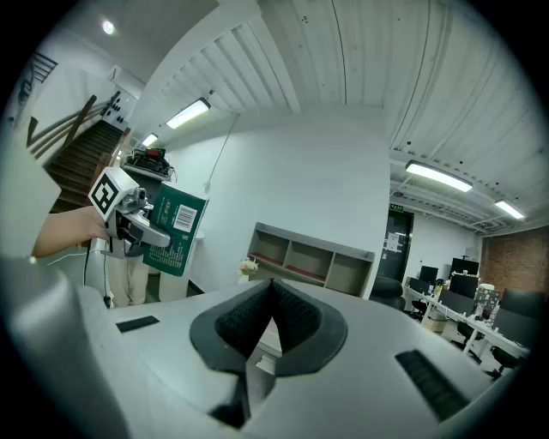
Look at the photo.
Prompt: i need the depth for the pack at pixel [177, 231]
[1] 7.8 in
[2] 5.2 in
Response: [1]

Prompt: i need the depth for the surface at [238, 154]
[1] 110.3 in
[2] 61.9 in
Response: [2]

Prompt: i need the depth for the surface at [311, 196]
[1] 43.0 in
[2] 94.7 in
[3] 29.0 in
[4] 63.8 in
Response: [1]

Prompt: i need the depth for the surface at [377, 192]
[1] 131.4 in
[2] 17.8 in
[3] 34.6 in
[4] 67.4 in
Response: [3]

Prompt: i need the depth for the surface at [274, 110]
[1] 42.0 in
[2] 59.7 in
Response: [2]

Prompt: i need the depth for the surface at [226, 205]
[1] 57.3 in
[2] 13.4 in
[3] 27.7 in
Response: [1]

